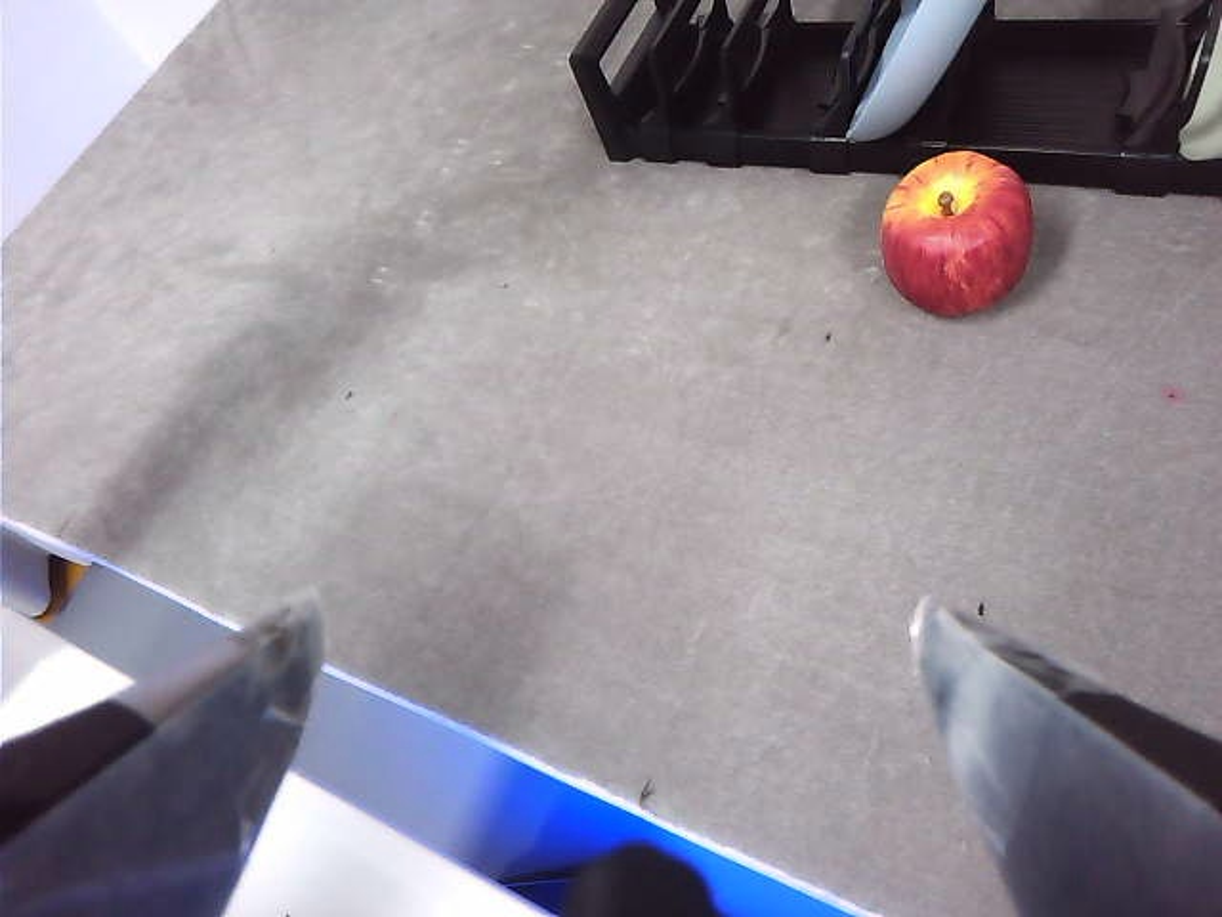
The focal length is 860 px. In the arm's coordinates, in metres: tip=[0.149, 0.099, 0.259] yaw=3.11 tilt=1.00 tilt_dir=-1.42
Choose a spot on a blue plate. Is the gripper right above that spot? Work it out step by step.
Blue plate: at (917, 65)
Spot straight below the gripper: (796, 881)
Offset right in the picture ≈ 0.100 m
Offset up in the picture ≈ 0.319 m
Picture right, in the arm's axes = (cos(yaw), sin(yaw)) = (cos(3.11), sin(3.11)) = (-1.000, 0.032)
Picture up, in the arm's axes = (-sin(yaw), cos(yaw)) = (-0.032, -1.000)
Move = offset right * picture right + offset up * picture up = 0.100 * (-1.000, 0.032) + 0.319 * (-0.032, -1.000) = (-0.110, -0.316) m
Target = tip + move = (0.149, 0.099) + (-0.110, -0.316) = (0.039, -0.217) m
Distance to move = sqrt((-0.110)^2 + (-0.316)^2) = 0.335 m
Lined up (within 0.02 m)? 0.335 >= 0.02, so no
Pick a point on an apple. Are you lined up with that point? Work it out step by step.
Apple: at (955, 230)
Spot straight below the gripper: (796, 881)
Offset right in the picture ≈ 0.105 m
Offset up in the picture ≈ 0.252 m
Picture right, in the arm's axes = (cos(yaw), sin(yaw)) = (cos(3.11), sin(3.11)) = (-1.000, 0.032)
Picture up, in the arm's axes = (-sin(yaw), cos(yaw)) = (-0.032, -1.000)
Move = offset right * picture right + offset up * picture up = 0.105 * (-1.000, 0.032) + 0.252 * (-0.032, -1.000) = (-0.113, -0.249) m
Target = tip + move = (0.149, 0.099) + (-0.113, -0.249) = (0.036, -0.150) m
Distance to move = sqrt((-0.113)^2 + (-0.249)^2) = 0.273 m
Lined up (within 0.02 m)? 0.273 >= 0.02, so no
